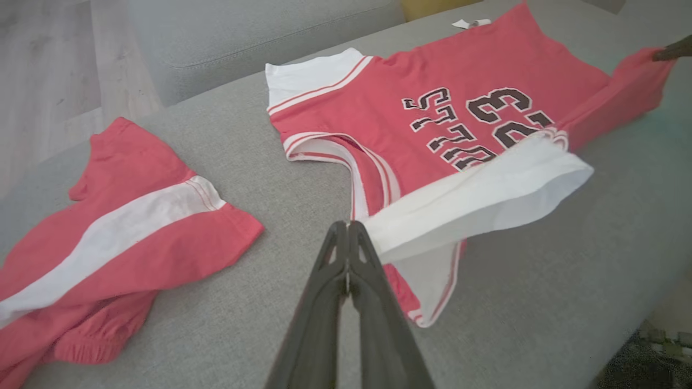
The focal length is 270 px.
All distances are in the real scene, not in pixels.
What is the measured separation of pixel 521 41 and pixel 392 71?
0.688 feet

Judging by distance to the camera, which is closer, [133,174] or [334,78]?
[133,174]

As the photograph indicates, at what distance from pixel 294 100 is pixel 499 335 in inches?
11.72

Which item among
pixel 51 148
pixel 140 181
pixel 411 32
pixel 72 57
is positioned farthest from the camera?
pixel 72 57

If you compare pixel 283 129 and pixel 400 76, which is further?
pixel 400 76

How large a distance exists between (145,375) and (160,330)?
3.0 centimetres

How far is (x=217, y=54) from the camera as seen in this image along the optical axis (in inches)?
18.27

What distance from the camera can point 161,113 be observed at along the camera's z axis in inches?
13.65

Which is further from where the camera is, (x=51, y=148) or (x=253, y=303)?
(x=51, y=148)

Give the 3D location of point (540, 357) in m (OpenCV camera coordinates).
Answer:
(0.148, 0.116, 0.195)

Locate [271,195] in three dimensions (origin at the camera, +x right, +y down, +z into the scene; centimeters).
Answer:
(-7.0, -1.0, 24.7)

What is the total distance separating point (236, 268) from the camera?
21.4cm

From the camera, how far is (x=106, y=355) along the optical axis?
16.9cm

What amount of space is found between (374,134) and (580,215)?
21.2 centimetres

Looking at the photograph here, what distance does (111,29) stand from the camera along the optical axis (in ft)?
4.048

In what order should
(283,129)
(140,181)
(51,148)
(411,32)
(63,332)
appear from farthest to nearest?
(51,148) > (411,32) > (283,129) > (140,181) > (63,332)

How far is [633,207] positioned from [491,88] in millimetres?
194

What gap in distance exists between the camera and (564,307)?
0.210 meters

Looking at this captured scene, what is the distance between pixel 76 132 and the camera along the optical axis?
0.850 meters

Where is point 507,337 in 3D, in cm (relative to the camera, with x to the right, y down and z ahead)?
(12.3, 10.1, 19.8)

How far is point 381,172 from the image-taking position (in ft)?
0.781

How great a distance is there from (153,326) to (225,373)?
0.068 m

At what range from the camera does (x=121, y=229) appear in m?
0.191
